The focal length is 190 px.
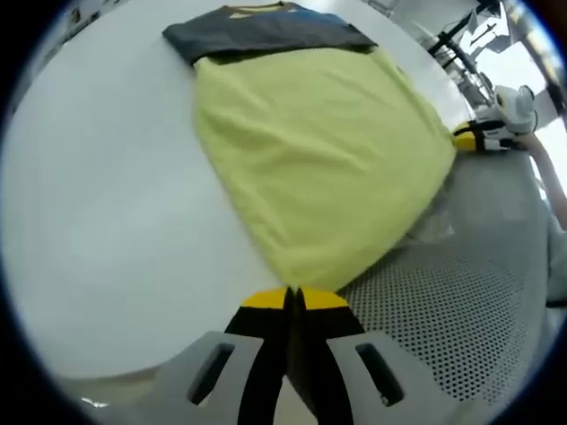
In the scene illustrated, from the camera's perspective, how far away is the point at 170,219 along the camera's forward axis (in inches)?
4.43

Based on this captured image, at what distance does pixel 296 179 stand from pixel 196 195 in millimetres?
71

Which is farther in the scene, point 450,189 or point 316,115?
point 450,189

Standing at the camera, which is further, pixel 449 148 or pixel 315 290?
pixel 449 148

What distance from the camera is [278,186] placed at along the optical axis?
0.130m

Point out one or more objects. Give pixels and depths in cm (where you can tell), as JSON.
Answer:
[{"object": "yellow garment", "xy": [321, 158], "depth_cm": 14.3}, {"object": "white counter", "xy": [106, 221]}]

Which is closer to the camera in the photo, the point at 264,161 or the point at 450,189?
the point at 264,161

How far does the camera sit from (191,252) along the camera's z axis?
0.112 metres

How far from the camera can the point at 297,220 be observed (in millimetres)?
129

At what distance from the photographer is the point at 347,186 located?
0.144 meters

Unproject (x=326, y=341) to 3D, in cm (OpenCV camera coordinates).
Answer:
(1.6, 5.1, 6.1)

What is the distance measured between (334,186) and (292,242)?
0.179 feet

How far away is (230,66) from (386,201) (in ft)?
0.650

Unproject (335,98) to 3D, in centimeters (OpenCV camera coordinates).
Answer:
(5.2, -11.6, 16.3)

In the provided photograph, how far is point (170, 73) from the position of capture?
0.131 meters

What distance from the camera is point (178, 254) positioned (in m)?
0.110

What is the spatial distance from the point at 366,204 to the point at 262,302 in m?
0.109

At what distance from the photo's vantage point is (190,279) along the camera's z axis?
10.9 centimetres
